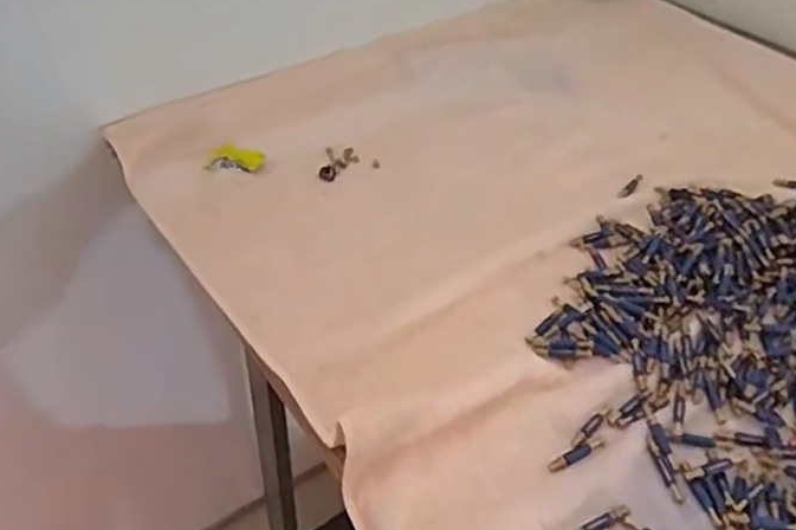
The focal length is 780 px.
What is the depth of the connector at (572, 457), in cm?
45.9
